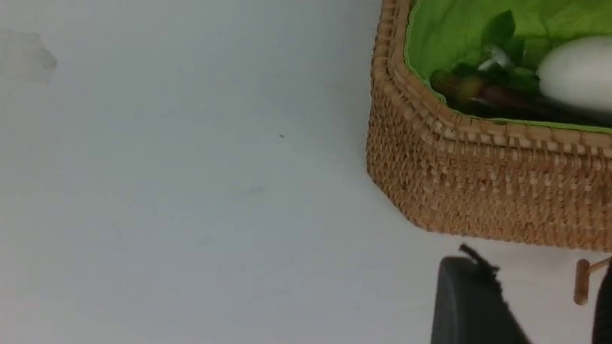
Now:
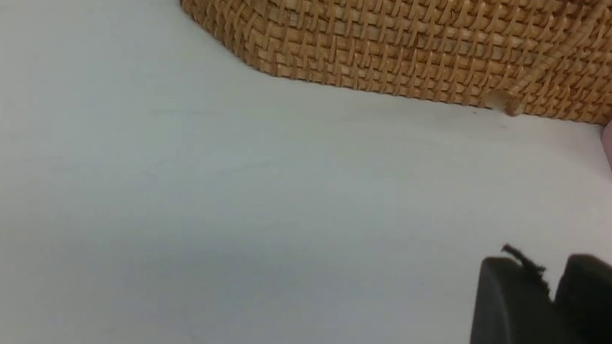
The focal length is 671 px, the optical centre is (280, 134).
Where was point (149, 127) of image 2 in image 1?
[348, 280]
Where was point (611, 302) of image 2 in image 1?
on the gripper
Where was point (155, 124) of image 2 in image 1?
[352, 278]
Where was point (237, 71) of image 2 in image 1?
[404, 228]
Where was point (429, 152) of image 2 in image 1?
[535, 293]
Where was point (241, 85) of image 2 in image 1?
[407, 240]
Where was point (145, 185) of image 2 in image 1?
[347, 325]
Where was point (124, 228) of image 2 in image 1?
out of view
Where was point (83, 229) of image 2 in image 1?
out of view
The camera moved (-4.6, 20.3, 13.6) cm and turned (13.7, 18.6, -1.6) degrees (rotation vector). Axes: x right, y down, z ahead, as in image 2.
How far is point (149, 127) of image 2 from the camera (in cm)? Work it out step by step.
In image 1: (348, 280)
Lens distortion: small
Corrected for the turn = (348, 280) rotated by (-13.7, -18.6, 1.6) degrees = (115, 467)
Disparity in y = 467 - 127 = 340 px
Pixels from centre = 467 - 134 = 333 px
Depth = (focal length * move down - pixels from centre * move ahead) / disparity = (671 * 20.3 - 333 * 13.6) / 340 = (13621.3 - 4528.8) / 340 = 9092.5 / 340 = 26.7 cm
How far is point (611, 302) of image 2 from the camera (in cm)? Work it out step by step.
In image 1: it moves with the camera, so can't triangulate
Depth by eye: about 9.9 cm
